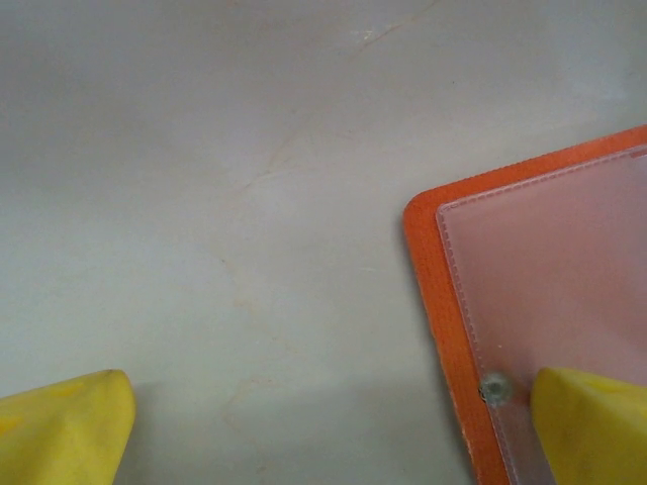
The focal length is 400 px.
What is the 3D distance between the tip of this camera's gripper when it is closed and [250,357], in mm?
23

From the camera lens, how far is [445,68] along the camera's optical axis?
102 millimetres

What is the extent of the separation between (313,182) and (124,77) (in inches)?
2.23

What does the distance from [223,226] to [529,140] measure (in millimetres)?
82

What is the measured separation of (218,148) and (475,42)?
2.83 inches

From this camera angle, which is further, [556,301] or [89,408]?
[556,301]

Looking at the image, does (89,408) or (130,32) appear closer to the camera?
(89,408)

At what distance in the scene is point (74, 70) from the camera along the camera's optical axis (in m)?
0.103

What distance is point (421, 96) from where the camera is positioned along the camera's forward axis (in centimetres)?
10.2

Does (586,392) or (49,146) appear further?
(49,146)

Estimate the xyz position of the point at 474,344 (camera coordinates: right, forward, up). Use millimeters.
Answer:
(38, 101, -26)

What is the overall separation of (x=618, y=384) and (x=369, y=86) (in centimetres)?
8.7

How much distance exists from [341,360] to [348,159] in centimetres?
5.2

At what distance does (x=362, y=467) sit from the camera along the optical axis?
4.03 inches

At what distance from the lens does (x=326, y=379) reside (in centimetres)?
10.2

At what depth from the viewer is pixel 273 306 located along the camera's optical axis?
10.3 cm

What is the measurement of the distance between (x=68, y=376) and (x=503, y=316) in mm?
114

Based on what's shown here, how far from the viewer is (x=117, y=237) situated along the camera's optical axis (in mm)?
103

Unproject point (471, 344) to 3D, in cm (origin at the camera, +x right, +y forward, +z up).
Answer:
(3.8, 10.1, -2.6)

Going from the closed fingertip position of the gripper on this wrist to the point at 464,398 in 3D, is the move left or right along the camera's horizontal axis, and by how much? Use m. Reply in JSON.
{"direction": "right", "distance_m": 0.034}

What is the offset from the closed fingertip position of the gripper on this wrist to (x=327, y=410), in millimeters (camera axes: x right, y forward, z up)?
(-1, 9, -9)

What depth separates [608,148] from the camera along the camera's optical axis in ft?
0.332

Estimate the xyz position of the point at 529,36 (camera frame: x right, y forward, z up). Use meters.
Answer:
(0.053, 0.102, 0.053)

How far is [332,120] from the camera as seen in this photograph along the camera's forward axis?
0.336 ft

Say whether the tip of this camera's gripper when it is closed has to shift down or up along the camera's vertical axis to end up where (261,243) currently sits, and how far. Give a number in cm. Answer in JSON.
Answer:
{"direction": "up", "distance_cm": 3.5}
